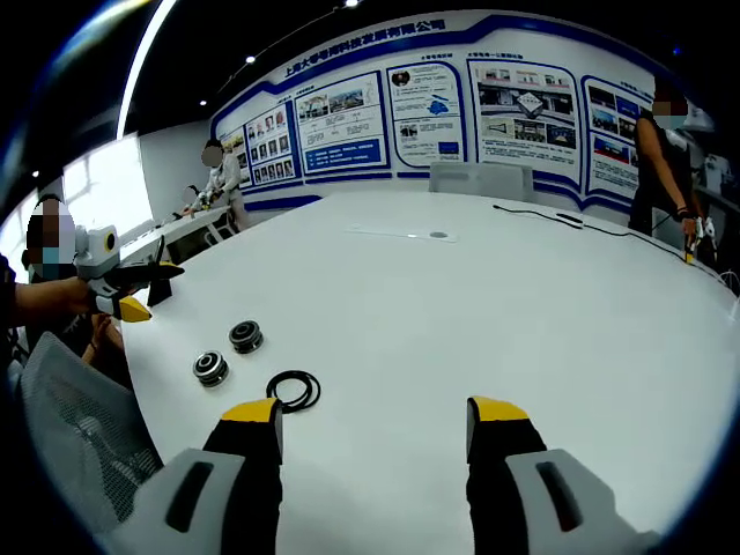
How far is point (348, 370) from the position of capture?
22.5 centimetres

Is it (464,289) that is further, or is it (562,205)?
(562,205)

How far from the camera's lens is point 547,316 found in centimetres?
25.4

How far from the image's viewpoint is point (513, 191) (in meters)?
0.874

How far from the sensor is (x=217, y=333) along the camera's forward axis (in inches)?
11.29

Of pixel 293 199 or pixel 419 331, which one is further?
pixel 293 199

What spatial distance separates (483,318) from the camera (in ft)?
0.887

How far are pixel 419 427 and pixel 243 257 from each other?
1.821 feet

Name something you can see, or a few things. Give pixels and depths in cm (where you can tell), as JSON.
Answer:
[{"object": "rings", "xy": [293, 389]}, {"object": "wheels", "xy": [212, 367], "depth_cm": 20.8}]

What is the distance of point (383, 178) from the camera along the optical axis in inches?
90.49

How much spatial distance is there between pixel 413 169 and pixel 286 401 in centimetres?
229.8

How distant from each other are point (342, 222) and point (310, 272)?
1.023ft

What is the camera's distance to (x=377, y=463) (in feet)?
0.466

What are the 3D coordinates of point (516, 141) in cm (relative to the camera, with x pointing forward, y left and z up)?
(150.1, -116.3, 118.9)

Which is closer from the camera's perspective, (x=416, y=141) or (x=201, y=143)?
(x=416, y=141)

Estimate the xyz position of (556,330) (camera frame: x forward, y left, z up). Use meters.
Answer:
(0.230, -0.218, -0.053)

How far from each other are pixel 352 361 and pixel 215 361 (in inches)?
5.95

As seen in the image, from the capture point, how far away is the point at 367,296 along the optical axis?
337 mm
